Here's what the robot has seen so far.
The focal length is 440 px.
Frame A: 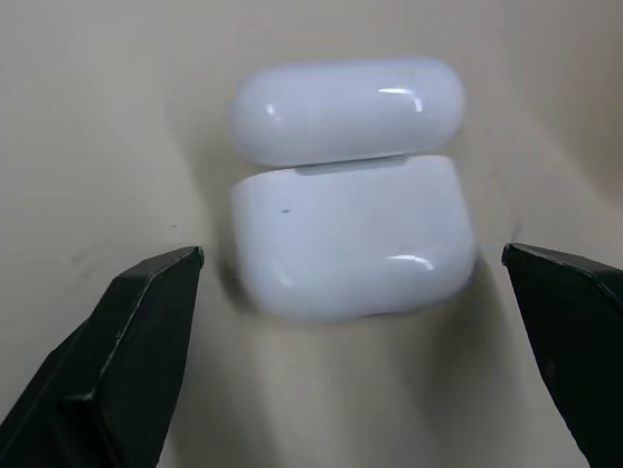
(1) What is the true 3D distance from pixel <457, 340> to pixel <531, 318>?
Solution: 18 mm
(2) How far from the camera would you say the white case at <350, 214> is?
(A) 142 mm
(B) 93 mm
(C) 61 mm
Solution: B
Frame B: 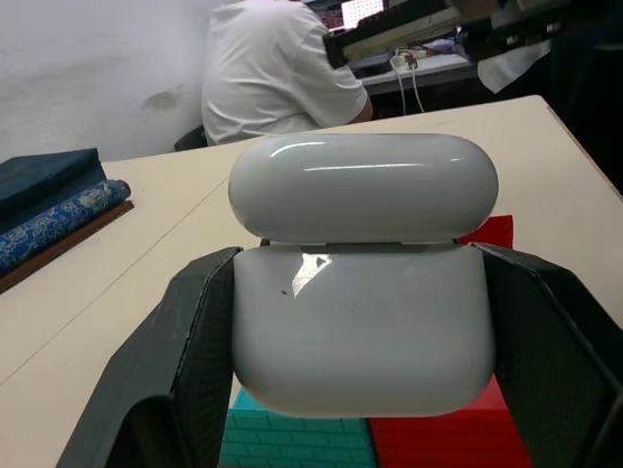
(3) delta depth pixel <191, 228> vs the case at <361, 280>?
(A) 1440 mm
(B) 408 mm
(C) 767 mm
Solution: B
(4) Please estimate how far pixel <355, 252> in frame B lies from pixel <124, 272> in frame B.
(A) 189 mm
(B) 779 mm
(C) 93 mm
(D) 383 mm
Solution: D
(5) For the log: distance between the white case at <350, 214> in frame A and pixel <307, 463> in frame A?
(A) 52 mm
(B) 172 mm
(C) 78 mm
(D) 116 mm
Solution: A
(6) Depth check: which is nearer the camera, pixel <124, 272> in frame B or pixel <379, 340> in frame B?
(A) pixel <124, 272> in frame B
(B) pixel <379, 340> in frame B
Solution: B
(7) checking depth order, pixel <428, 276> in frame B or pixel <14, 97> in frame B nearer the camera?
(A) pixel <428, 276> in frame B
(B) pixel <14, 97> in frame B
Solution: A
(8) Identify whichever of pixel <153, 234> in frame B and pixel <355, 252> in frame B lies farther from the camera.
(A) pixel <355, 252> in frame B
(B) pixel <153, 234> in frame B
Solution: B
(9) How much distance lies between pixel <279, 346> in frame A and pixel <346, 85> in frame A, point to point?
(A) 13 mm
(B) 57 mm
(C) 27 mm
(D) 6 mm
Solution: B
